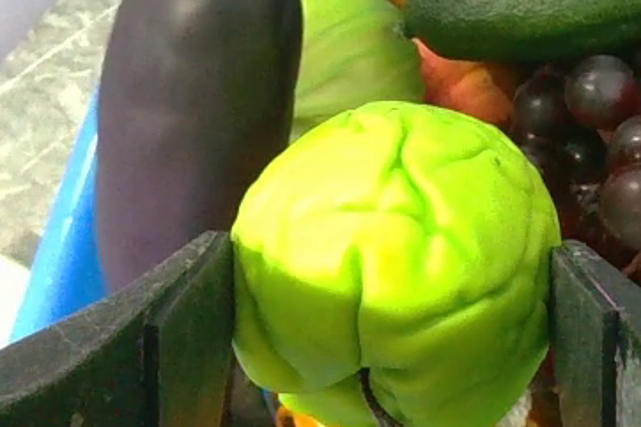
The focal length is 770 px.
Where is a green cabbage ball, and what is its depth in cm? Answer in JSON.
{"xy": [363, 64], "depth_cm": 24.0}
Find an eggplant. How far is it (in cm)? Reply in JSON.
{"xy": [206, 38], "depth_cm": 16.8}
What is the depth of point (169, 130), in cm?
17.6
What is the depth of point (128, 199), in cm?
19.0
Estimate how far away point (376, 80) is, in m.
0.241
